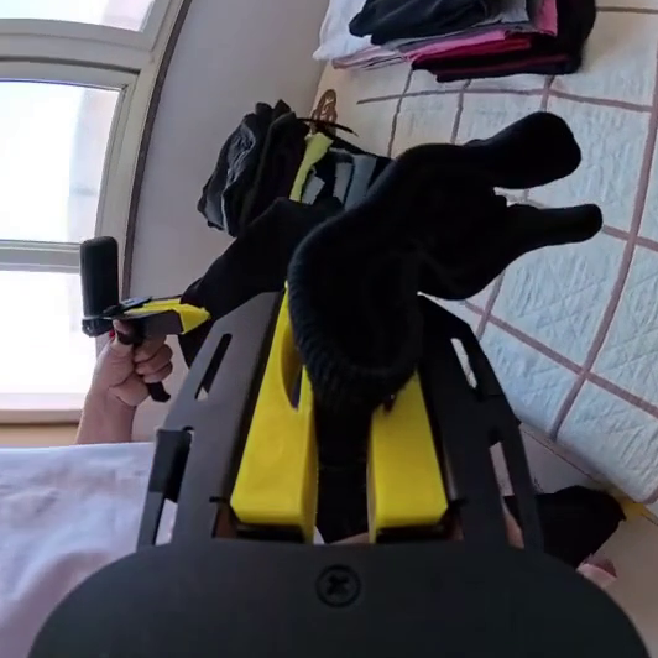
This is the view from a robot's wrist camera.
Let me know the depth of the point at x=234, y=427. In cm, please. It's roughly 7.5 cm from the lens.
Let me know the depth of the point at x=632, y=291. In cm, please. It's roughly 32.9 cm from the lens.
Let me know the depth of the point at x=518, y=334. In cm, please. It's roughly 47.1 cm from the lens.
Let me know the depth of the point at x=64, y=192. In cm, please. It's roughly 93.8 cm from the lens.
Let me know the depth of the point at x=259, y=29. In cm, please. It's roughly 80.6 cm from the lens.
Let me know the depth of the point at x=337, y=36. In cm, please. It's roughly 66.0 cm from the lens.
